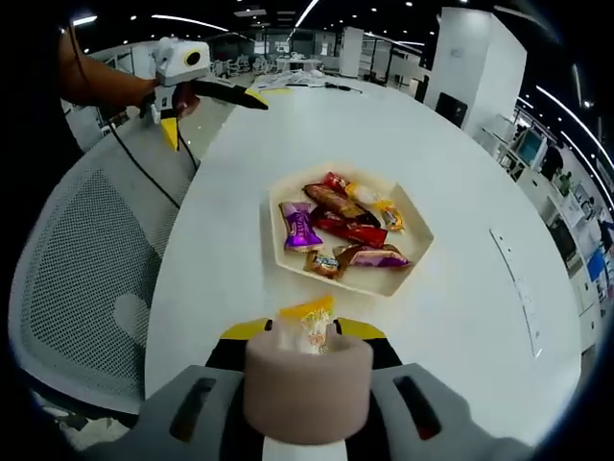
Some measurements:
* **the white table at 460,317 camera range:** 186 millimeters
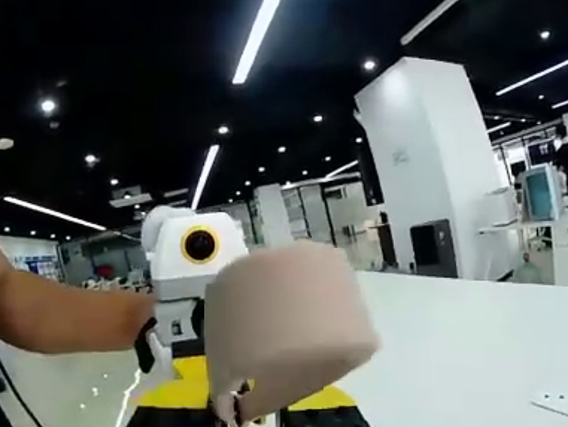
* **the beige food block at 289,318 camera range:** 54 millimeters
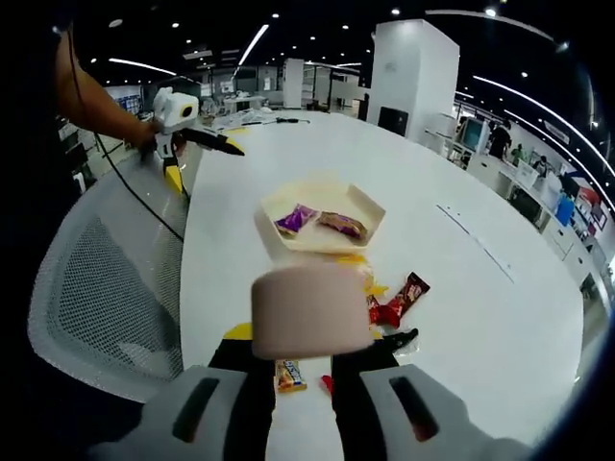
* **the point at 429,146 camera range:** 2562 millimeters
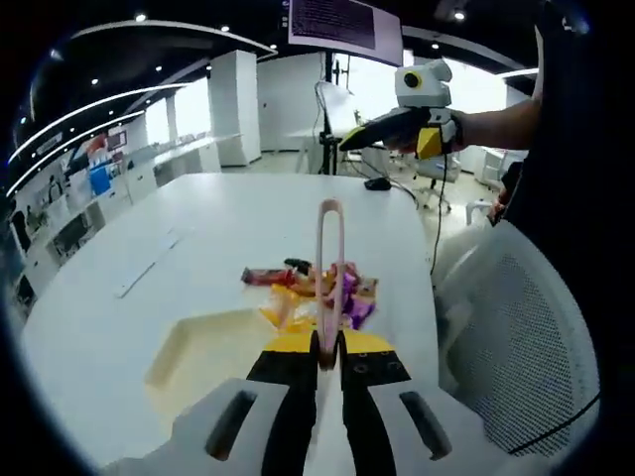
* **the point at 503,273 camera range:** 201 millimeters
